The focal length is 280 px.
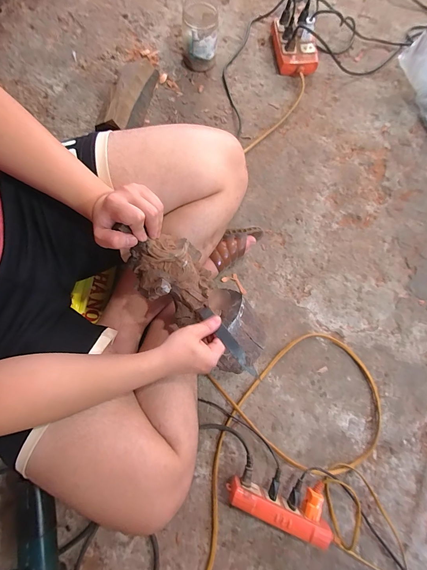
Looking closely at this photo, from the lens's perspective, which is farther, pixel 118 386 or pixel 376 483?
pixel 376 483

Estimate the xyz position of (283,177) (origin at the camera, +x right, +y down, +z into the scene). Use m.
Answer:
(0.181, -0.275, 0.750)

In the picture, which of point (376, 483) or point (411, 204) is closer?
point (376, 483)

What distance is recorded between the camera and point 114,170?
1.435 ft

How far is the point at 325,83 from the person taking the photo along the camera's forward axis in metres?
0.825

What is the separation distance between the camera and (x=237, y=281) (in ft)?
2.183

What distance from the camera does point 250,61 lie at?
0.823 m

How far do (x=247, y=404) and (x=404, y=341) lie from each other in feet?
1.256

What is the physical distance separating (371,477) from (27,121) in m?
0.847

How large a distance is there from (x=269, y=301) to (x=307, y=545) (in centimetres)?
48.6

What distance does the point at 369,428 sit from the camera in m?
0.580

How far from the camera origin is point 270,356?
62.0cm

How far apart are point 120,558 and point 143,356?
43.4 cm

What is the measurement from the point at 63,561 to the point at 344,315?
753mm

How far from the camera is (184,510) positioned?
51.7 cm

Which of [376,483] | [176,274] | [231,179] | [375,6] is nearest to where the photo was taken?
[176,274]

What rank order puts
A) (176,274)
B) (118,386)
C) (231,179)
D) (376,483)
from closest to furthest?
1. (118,386)
2. (176,274)
3. (231,179)
4. (376,483)

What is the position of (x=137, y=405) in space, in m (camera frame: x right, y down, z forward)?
(-0.120, 0.191, 0.423)

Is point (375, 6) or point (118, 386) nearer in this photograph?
point (118, 386)

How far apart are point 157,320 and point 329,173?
1.923 ft

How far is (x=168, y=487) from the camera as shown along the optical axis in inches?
15.19

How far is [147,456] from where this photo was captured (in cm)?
38.2

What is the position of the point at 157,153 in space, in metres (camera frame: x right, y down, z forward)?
(-0.089, -0.202, 0.444)
